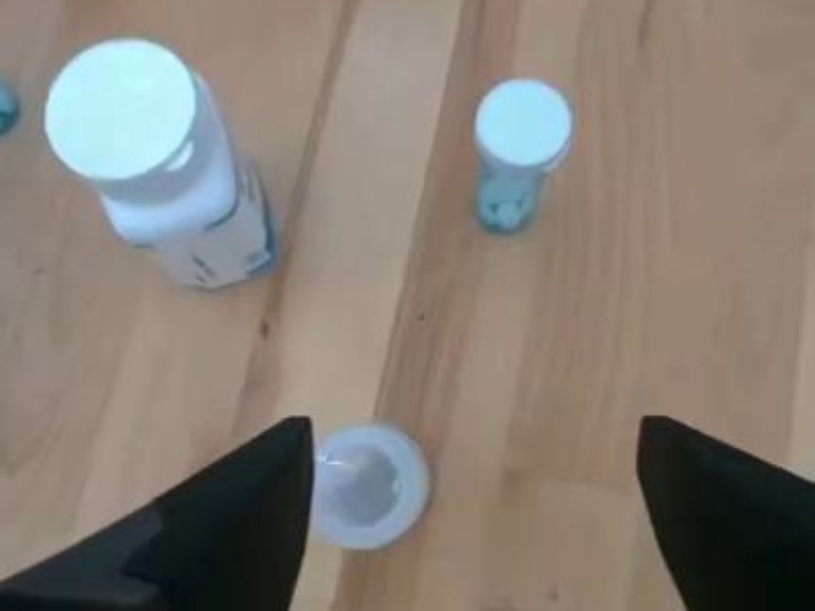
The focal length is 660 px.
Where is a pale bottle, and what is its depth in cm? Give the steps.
Pixel: (369, 483)
Edge pixels: (370, 424), (370, 548)
Apparent size = 548 - 424 = 124 px
Actual size ≈ 3.1 cm
Distance from the camera = focal length · actual size / apparent size = 660 · 3.1 / 124 = 16.5 cm
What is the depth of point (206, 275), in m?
0.220
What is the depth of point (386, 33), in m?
0.255
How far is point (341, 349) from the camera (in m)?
0.233
